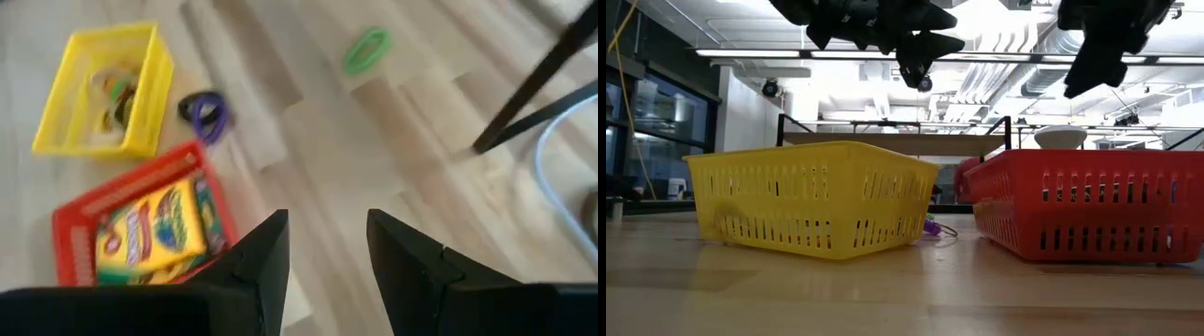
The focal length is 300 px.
The side-to-side move that centers the gripper on the black frame leg @ (x=533, y=88) is 12.6 centimetres right.
Projected onto the approach axis, the distance from the fingertips to the black frame leg @ (x=533, y=88) comes to 9.1 centimetres.
The gripper, to aim squarely at the black frame leg @ (x=533, y=88), must move in the image up.
